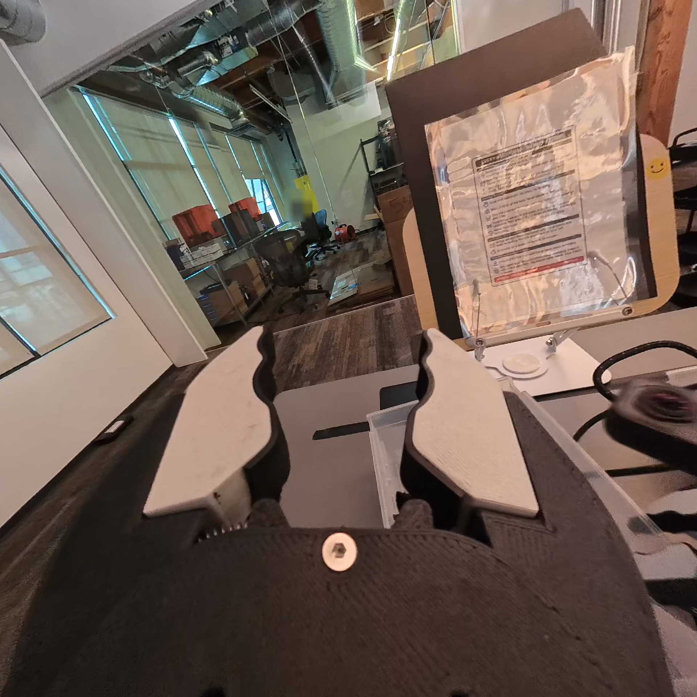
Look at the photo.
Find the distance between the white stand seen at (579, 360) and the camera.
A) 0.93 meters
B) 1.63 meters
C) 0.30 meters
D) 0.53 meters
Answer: D)
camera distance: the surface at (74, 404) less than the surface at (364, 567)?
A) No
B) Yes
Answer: A)
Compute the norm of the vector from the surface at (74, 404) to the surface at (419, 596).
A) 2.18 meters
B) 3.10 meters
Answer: B)
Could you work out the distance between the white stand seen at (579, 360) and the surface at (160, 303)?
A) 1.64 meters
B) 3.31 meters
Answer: B)
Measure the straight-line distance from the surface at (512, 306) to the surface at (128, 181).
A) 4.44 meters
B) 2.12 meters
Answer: A)
